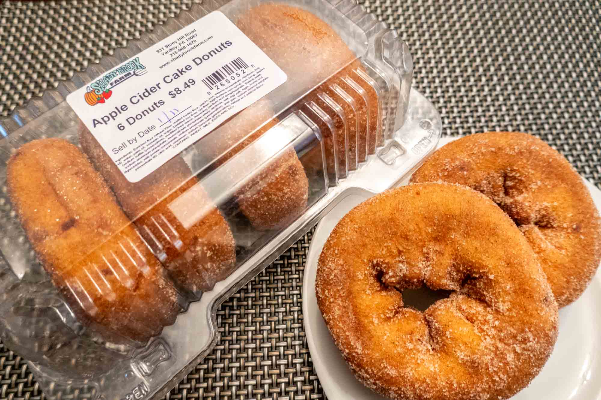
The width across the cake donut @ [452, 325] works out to 0.09 m.
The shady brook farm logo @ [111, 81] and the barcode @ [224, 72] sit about 0.05 m from each other.
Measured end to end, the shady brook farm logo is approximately 0.03 m.
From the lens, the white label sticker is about 0.28 m away.
